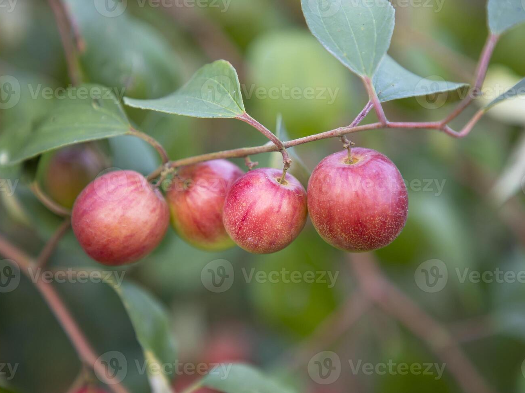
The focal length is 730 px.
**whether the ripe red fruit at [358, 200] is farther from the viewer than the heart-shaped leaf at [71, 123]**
No

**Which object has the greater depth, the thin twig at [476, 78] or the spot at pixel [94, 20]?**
spot at pixel [94, 20]

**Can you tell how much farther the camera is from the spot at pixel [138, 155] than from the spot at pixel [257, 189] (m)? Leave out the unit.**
0.069

